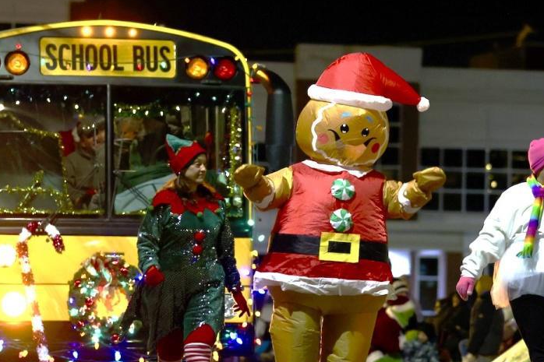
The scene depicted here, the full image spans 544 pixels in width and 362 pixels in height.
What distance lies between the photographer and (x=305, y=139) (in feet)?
38.3

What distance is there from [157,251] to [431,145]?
38799mm

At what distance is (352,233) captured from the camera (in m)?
11.2

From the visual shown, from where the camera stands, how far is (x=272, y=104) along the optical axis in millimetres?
15247

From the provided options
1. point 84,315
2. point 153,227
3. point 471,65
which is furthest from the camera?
point 471,65

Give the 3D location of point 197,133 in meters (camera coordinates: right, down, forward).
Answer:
(-0.65, -0.42, 15.58)

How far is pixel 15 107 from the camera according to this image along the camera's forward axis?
50.5ft

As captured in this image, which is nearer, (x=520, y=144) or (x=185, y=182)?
(x=185, y=182)

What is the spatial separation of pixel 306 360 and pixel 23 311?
4698 millimetres

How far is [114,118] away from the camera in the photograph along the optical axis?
15532 mm

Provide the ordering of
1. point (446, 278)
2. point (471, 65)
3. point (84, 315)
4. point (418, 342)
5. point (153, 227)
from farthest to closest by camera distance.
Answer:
point (471, 65) > point (446, 278) > point (418, 342) > point (84, 315) > point (153, 227)

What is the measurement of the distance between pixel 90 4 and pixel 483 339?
3745 cm

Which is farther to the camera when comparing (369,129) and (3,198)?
(3,198)

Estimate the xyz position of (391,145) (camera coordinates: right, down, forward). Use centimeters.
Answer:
(325, -95, 4822)

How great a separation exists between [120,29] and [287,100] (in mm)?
1675

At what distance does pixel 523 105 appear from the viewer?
4897cm

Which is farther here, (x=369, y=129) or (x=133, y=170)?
(x=133, y=170)

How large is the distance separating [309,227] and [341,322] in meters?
0.66

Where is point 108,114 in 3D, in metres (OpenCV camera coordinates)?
(-1.43, -0.59, 15.53)

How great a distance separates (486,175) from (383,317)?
2908 cm

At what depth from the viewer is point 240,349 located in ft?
50.2

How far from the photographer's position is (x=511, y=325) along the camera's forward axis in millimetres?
19561

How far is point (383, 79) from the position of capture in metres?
11.7
